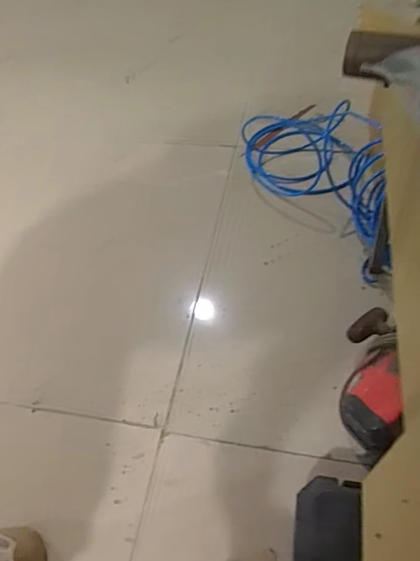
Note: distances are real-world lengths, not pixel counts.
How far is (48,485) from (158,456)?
21.0 centimetres

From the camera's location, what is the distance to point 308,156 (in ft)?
4.261

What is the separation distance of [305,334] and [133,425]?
15.45 inches

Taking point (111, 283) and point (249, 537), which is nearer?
point (249, 537)

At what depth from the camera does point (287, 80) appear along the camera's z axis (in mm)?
1586

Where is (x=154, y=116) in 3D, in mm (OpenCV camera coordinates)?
(-220, -650, 1912)

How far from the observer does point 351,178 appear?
117.2cm

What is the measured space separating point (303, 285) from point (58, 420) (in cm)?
58.2

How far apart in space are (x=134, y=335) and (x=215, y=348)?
0.178m

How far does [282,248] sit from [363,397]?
0.410 metres

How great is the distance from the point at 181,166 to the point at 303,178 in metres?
0.356

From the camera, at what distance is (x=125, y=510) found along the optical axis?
85.6 cm

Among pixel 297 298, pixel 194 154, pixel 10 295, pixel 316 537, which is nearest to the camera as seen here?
pixel 316 537

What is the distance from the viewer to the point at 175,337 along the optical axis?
104.1 centimetres

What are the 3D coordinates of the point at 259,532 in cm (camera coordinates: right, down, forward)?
(8.2, 41.2, 80.9)

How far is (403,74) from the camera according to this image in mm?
421

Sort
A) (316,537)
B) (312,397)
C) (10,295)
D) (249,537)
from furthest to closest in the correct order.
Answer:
(10,295) > (312,397) > (249,537) > (316,537)

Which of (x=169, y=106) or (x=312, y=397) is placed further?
(x=169, y=106)

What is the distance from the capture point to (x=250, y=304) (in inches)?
42.55

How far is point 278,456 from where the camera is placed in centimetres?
87.5

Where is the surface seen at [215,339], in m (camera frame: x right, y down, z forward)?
(0.013, 0.125, 1.033)

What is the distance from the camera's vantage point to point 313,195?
1198 mm

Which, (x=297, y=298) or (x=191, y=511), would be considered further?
(x=297, y=298)
